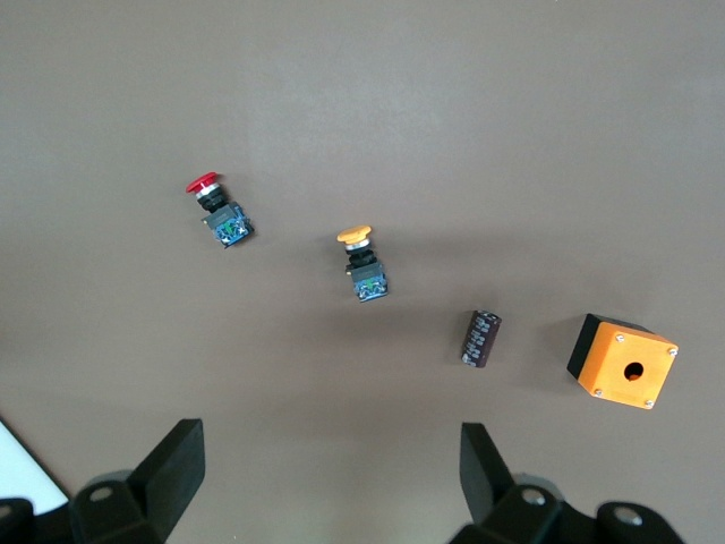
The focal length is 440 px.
Which is at a greater distance from the camera, pixel (x=571, y=458) or pixel (x=685, y=130)?
Answer:
pixel (x=571, y=458)
Could you tell me how far apart pixel (x=380, y=398) and pixel (x=571, y=458) really are, in mm? A rough figure will do. Spell it out.
Answer:
two hundred sixty-five millimetres
Estimate how far from the lens pixel (x=632, y=111) is. I need it in mm. A rough figure will do. Spell it out.
Answer:
four hundred sixty-three millimetres
